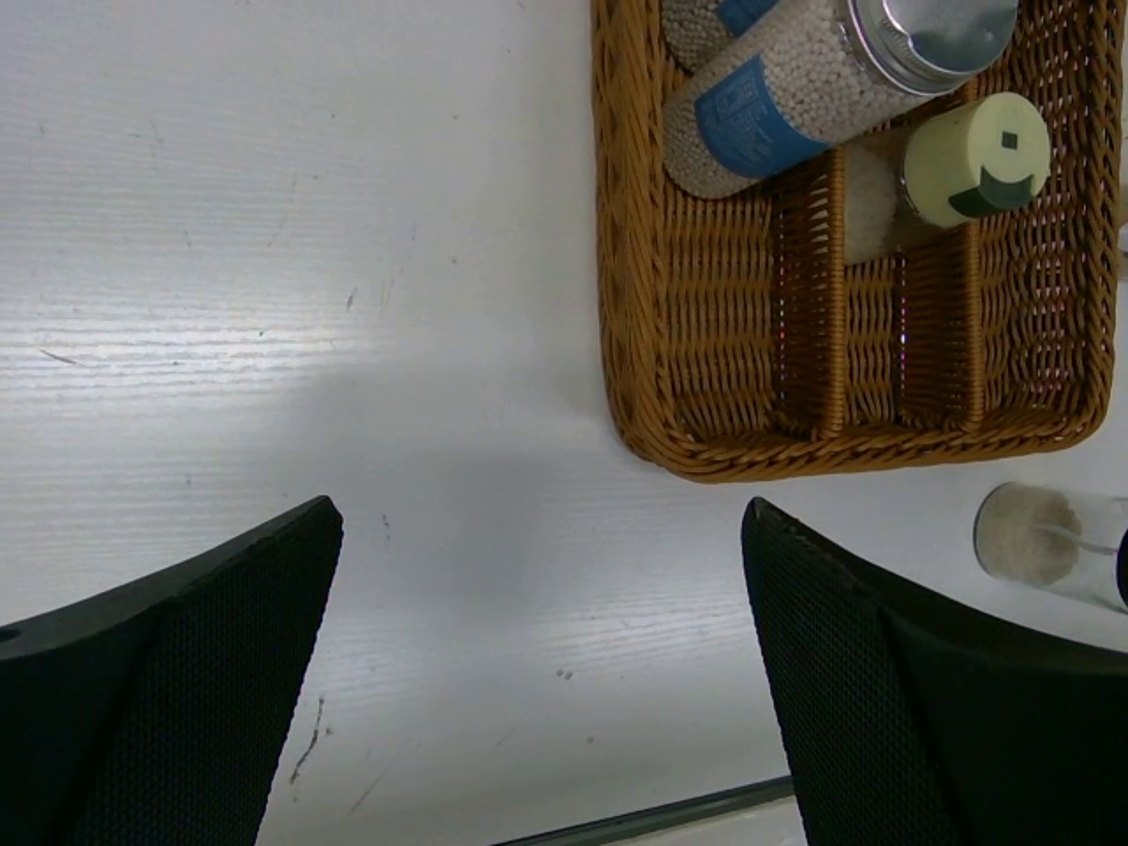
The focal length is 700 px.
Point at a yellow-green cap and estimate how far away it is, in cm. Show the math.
Location: (977, 163)
Edges: (960, 108), (994, 211)
Apparent size = √((994 − 960)² + (211 − 108)²) = 108 px
Actual size ≈ 4.4 cm
Depth = focal length × actual size / apparent size = 700 × 4.4 / 108 = 28.5 cm
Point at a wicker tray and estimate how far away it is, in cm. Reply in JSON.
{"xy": [762, 360], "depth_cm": 37.3}
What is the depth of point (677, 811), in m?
0.380
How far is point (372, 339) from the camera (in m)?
0.311
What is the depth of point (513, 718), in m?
0.345
